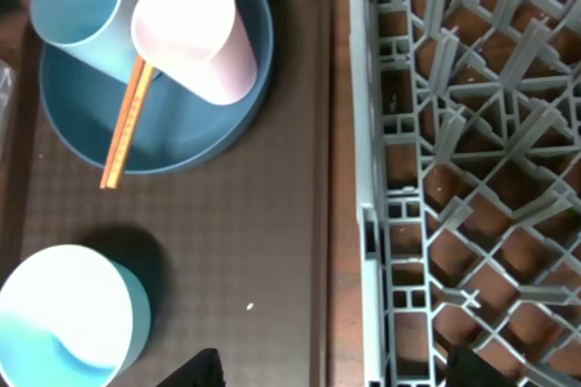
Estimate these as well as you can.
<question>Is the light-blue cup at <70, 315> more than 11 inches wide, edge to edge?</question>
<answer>no</answer>
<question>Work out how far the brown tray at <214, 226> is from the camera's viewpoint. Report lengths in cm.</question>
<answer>35.3 centimeters</answer>
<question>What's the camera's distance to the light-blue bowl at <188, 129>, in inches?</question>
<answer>14.4 inches</answer>
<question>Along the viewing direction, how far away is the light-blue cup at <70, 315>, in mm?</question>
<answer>357 millimeters</answer>
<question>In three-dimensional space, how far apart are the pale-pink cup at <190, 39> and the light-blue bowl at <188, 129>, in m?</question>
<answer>0.082 meters</answer>
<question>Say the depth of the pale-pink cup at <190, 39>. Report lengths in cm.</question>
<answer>30.7 centimeters</answer>
